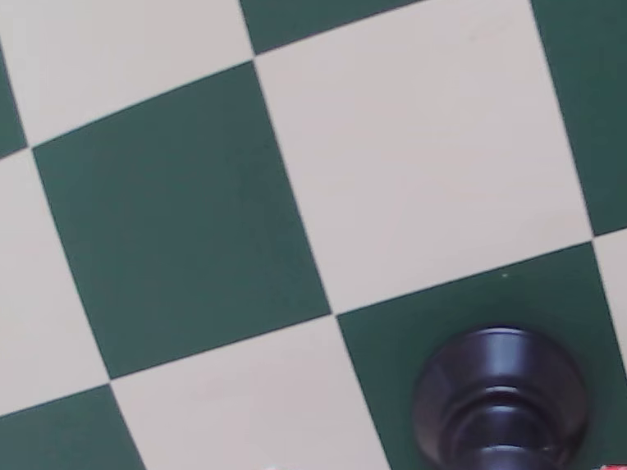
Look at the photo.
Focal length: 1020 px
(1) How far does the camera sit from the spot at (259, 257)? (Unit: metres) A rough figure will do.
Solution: about 0.14 m
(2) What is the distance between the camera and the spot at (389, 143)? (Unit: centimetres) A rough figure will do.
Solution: about 13 cm
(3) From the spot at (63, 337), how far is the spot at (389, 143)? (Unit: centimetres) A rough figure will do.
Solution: about 6 cm
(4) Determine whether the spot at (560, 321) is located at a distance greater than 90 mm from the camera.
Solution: yes
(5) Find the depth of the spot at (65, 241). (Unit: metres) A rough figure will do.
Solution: about 0.14 m
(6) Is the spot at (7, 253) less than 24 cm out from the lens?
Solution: yes
